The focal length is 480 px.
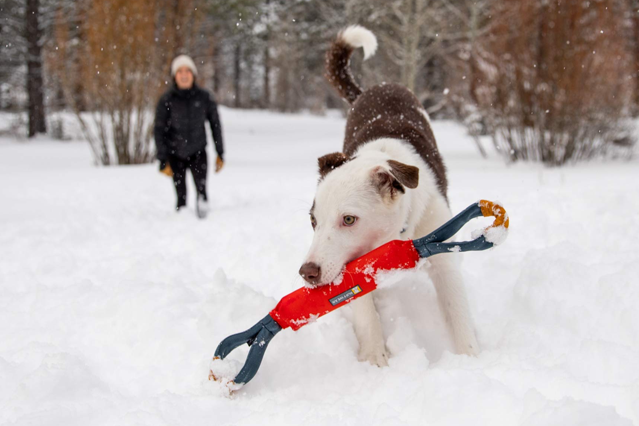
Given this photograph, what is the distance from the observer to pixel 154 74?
39.2 feet

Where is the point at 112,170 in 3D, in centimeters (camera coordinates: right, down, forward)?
(-454, -93, 1061)

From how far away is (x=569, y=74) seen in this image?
7969mm

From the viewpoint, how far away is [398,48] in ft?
55.1

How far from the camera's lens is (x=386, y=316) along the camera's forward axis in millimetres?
2996

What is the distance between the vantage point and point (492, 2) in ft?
48.0

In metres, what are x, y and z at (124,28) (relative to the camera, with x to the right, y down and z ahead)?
(-4.35, -4.11, 10.78)

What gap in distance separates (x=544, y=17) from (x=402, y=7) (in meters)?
10.5

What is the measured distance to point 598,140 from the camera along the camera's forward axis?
351 inches

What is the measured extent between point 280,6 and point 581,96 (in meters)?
23.6

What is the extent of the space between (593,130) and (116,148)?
10.4 meters

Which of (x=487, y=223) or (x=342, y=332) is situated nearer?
(x=342, y=332)

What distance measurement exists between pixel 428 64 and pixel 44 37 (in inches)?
661

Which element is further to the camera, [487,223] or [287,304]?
[487,223]

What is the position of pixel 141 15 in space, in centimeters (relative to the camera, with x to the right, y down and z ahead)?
(-400, -445, 1089)

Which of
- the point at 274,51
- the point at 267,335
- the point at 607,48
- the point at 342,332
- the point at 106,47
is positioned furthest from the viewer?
the point at 274,51

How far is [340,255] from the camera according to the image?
2354 millimetres

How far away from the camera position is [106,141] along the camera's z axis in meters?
12.2

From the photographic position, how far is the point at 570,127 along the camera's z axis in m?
8.12

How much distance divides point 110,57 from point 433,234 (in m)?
10.7

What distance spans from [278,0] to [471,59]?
2179cm

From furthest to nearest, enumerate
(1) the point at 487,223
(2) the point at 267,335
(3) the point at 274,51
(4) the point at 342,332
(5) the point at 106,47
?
(3) the point at 274,51, (5) the point at 106,47, (1) the point at 487,223, (4) the point at 342,332, (2) the point at 267,335

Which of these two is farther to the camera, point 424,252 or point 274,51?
point 274,51
